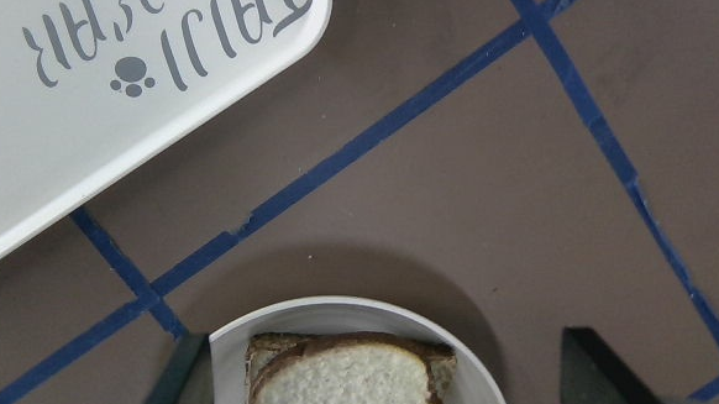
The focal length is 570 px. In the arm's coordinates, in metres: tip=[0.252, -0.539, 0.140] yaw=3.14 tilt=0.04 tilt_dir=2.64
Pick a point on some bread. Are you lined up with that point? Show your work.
Bread: at (363, 382)
Spot straight below the gripper: (354, 217)
Offset right in the image ≈ 0.002 m
Offset up in the image ≈ -0.081 m
Image right, in the arm's axes = (cos(yaw), sin(yaw)) = (cos(3.14), sin(3.14)) = (-1.000, 0.002)
Image up, in the arm's axes = (-sin(yaw), cos(yaw)) = (-0.002, -1.000)
Move = offset right × image right + offset up × image up = 0.002 × (-1.000, 0.002) + (-0.081) × (-0.002, -1.000) = (-0.002, 0.081) m
Target = tip + move = (0.252, -0.539) + (-0.002, 0.081) = (0.250, -0.458) m
Length of the move = √((-0.002)² + 0.081²) = 0.081 m
Lined up (within 0.02 m)? 0.081 ≥ 0.02, so no
